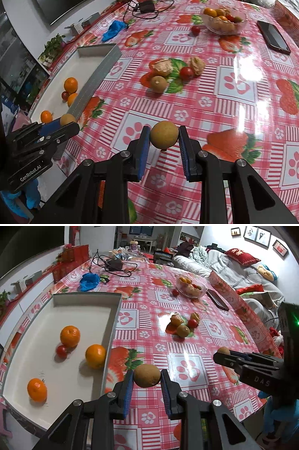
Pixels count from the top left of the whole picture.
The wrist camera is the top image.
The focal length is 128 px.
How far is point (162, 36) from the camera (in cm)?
30.2
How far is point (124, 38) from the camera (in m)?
0.343
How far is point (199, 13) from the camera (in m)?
0.358
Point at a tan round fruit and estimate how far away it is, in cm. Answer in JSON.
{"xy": [164, 134], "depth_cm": 10.3}
